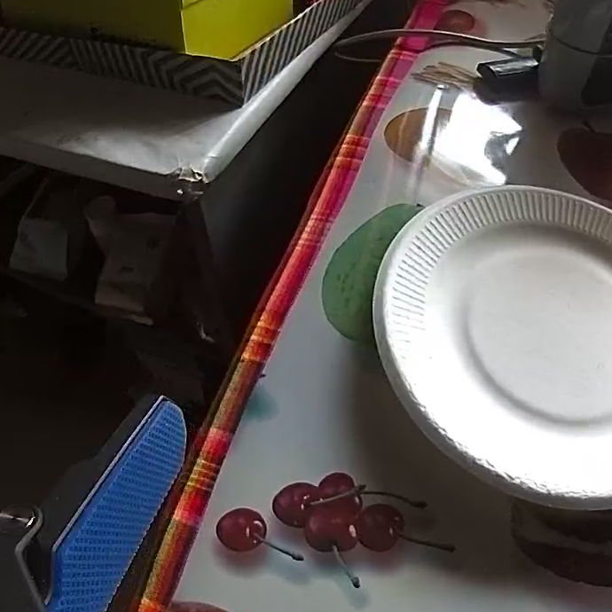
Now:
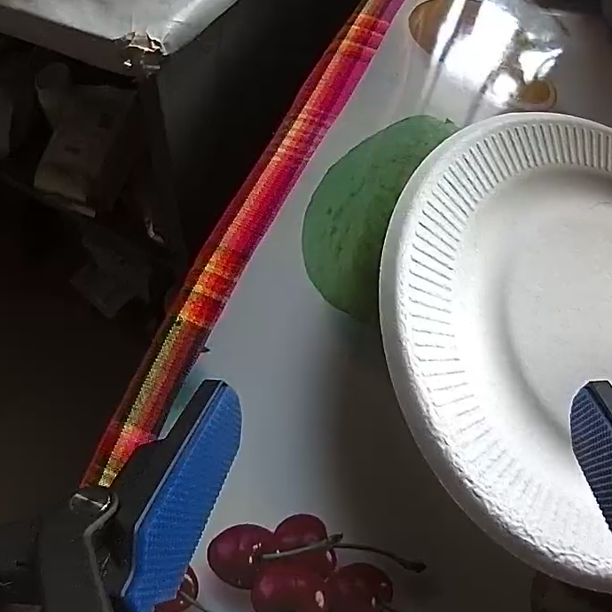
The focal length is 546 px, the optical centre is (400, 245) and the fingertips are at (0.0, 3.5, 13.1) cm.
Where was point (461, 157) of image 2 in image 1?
[424, 227]
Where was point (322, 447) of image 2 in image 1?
[346, 429]
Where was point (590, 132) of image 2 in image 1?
[525, 194]
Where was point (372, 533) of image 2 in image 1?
[386, 483]
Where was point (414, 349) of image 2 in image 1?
[401, 357]
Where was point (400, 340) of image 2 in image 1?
[391, 353]
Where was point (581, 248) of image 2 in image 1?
[527, 278]
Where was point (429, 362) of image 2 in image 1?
[413, 365]
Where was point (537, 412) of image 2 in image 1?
[498, 393]
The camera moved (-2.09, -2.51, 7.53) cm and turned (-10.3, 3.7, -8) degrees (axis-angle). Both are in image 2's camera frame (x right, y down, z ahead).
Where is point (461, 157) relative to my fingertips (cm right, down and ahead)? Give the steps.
In image 1: (424, 227)
Lens distortion: small
Without the rotation = (424, 227) rotated by (10.3, -3.7, 8) degrees = (398, 129)
Parallax in x = 398 - 461 = -63 px
Pixels from centre = 398 - 400 = -2 px
Depth = (focal length * move right - pixels from centre * move ahead) / parallax = (546 * (-2.09) - (-2) * 7.53) / (-63) = (-1141.14 - (-15.06)) / (-63) = -1126.08 / (-63) = 17.9 cm
Right of the camera = (x - centre x) * depth / focal length = (461 - 400) * 17.9 / 546 = 2.0 cm
Down from the camera = (y - centre y) * depth / focal length = (157 - 245) * 17.9 / 546 = -2.9 cm
From the fingertips = (right, down, depth) - fingertips = (2.0, -2.9, 17.9) - (0.0, 3.5, 13.1) = (2.0, -6.4, 4.8) cm
If I closed now, would that point be between the fingertips? no
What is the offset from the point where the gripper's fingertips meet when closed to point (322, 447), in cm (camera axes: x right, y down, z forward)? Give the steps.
In image 1: (346, 429)
Lens distortion: small
Without the rotation = (346, 429) rotated by (10.3, -3.7, 8) degrees = (295, 315)
Parallax in y = 315 - 447 = -132 px
Pixels from centre = 315 - 245 = 70 px
Depth = (focal length * move down - pixels from centre * move ahead) / parallax = (546 * (-2.51) - 70 * 7.53) / (-132) = (-1370.46 - 527.1) / (-132) = -1897.56 / (-132) = 14.4 cm
Right of the camera ≈ -2.2 cm
Down from the camera ≈ 5.6 cm
From the fingertips = (right, down, depth) - fingertips = (-2.2, 5.6, 14.4) - (0.0, 3.5, 13.1) = (-2.2, 2.1, 1.3) cm
If I closed now, would that point be between the fingertips? no
